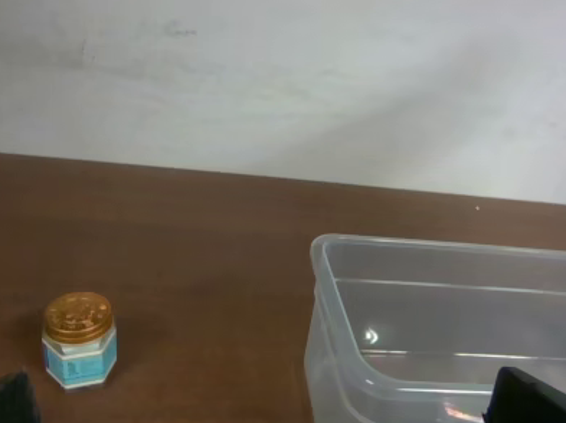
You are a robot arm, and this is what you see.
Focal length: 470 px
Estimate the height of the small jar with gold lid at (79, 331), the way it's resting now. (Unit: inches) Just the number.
2.1
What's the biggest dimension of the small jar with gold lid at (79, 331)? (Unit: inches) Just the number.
2.3
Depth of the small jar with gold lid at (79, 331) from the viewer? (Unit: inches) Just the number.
10.8
